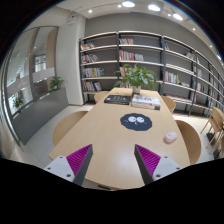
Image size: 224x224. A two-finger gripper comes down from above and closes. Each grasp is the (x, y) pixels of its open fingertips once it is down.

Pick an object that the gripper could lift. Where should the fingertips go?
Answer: [[166, 133], [176, 141]]

